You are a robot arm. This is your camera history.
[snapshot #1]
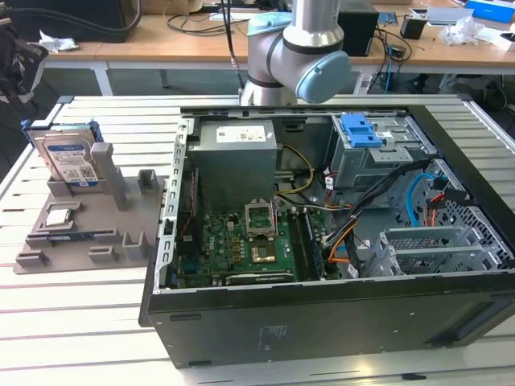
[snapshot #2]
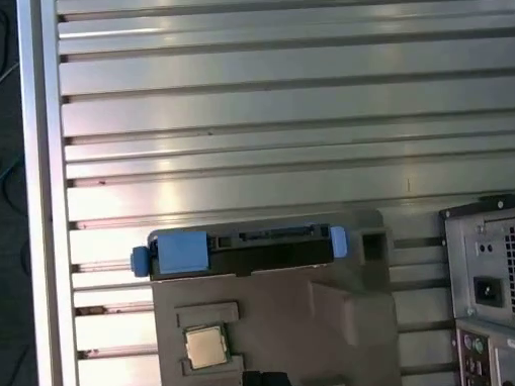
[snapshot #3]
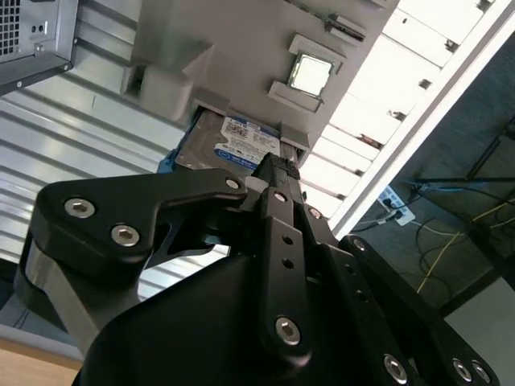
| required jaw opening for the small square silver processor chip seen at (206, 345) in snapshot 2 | 4 centimetres |
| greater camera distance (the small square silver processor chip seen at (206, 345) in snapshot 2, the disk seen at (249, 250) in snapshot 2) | the small square silver processor chip |
